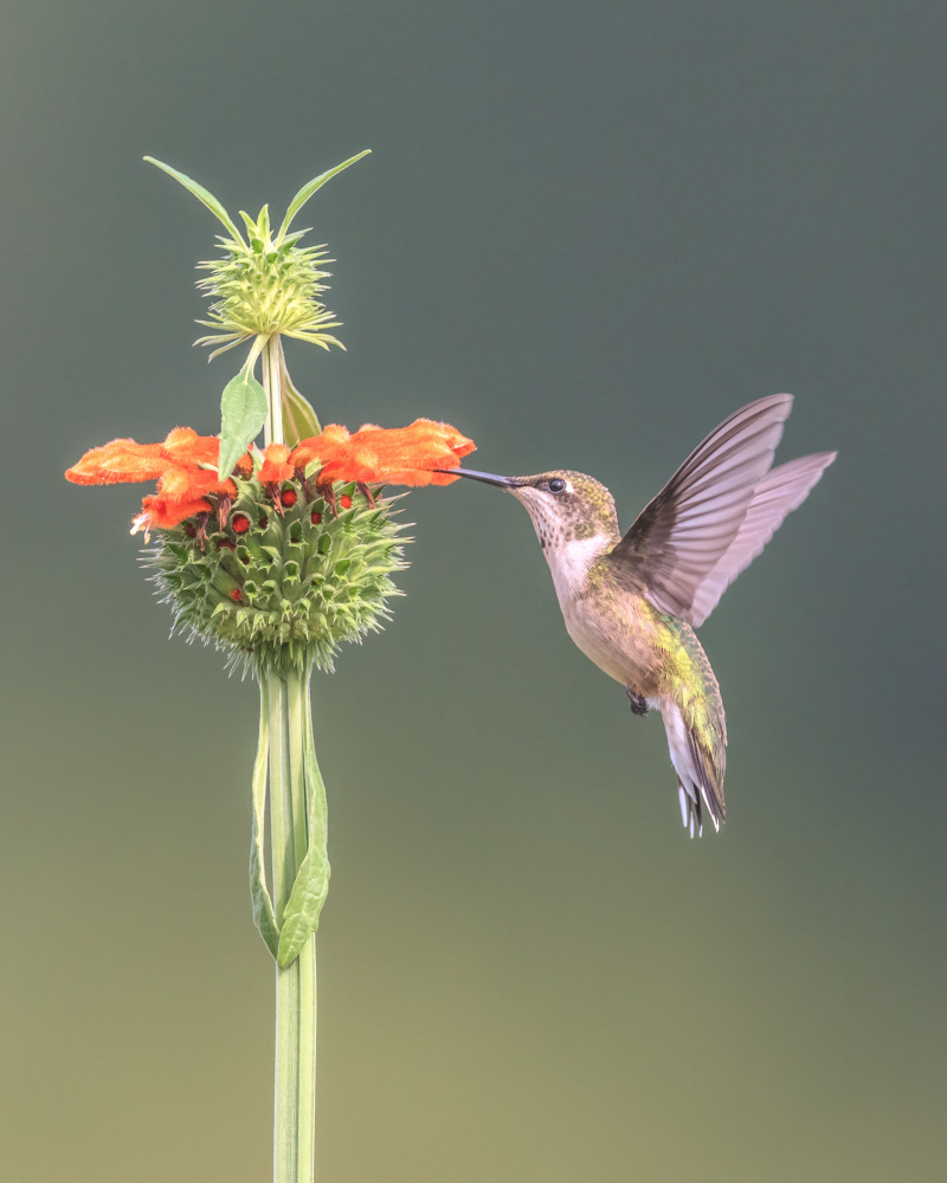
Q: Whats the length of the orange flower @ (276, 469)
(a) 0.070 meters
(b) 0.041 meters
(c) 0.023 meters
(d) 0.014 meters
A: (a) 0.070 meters
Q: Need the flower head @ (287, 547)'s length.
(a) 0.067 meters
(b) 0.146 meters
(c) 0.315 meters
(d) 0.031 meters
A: (a) 0.067 meters
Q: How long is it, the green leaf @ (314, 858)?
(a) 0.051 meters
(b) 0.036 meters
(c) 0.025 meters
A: (a) 0.051 meters
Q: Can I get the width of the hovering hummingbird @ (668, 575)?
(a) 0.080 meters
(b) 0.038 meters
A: (a) 0.080 meters
